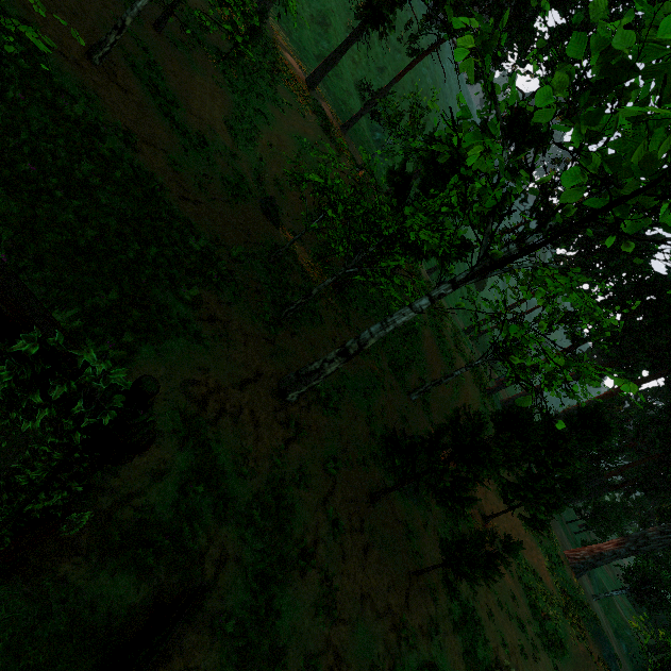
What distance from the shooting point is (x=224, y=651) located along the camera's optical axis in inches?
230

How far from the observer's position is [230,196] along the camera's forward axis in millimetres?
15269

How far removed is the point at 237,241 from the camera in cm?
1402

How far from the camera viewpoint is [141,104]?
12.7 meters

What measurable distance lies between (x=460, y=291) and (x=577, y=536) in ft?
130

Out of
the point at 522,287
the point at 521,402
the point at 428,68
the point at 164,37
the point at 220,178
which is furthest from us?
the point at 428,68

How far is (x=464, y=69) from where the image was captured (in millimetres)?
4905

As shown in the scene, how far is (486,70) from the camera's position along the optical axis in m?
8.51

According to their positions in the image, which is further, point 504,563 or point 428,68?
point 428,68

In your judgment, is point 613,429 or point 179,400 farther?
point 613,429

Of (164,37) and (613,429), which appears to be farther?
(164,37)

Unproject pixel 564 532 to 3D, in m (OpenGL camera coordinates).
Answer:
(25.81, -22.22, -38.24)

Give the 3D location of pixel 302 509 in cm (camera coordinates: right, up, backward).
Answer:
(-88, -465, -906)

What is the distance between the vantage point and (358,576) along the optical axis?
9.52 meters

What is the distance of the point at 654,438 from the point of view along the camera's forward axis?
32.8m

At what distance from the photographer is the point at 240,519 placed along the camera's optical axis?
24.1ft

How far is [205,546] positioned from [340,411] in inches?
286

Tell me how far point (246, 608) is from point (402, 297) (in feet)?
71.7

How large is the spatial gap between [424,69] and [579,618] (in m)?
79.4

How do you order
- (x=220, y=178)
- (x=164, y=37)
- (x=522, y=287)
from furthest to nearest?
1. (x=164, y=37)
2. (x=220, y=178)
3. (x=522, y=287)

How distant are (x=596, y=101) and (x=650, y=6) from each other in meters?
0.68

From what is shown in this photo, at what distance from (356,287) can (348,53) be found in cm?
4107

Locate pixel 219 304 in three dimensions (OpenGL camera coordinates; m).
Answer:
(-3.55, 0.94, -10.44)
